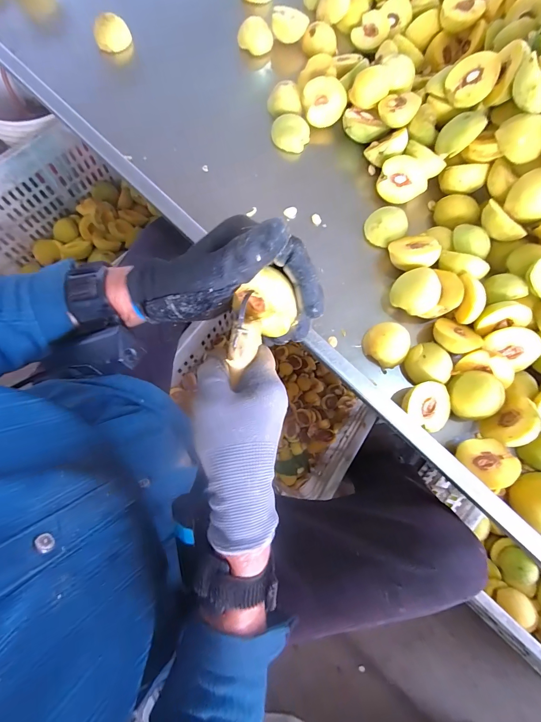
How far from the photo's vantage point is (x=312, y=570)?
1.110ft

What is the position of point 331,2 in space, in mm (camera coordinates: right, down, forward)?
(109, -640, 579)

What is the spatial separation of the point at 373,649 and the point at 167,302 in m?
0.856

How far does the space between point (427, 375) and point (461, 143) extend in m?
0.334

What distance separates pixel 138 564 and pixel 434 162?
0.614 m

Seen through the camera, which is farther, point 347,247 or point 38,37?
point 38,37

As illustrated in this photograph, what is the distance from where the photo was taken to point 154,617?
0.236 m

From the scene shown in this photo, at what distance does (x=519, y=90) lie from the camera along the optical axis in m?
0.402

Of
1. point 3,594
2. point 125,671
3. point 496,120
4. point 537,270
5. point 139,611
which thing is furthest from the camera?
point 496,120

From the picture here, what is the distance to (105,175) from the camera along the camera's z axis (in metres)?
0.852

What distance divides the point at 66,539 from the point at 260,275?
226mm

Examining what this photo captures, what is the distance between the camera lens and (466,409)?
39.9 centimetres

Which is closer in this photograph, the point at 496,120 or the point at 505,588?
the point at 496,120

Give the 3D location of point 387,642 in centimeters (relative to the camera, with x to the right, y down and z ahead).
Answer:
(25.3, 60.8, 70.0)

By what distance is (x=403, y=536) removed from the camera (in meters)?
0.334

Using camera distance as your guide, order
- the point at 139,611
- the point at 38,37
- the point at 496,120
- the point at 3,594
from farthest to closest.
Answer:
the point at 38,37, the point at 496,120, the point at 139,611, the point at 3,594

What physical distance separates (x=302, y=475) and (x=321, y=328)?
0.322 metres

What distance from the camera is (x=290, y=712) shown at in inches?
25.86

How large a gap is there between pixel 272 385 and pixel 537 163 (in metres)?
0.496

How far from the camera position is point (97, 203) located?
2.610 ft

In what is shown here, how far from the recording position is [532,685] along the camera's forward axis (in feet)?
2.299

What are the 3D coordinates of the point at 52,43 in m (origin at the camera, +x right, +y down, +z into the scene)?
(-0.415, -0.604, 0.616)
